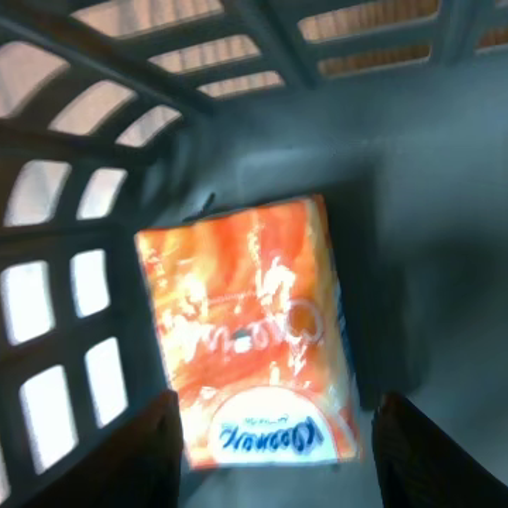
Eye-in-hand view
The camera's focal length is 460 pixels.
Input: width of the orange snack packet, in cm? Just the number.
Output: 5.0
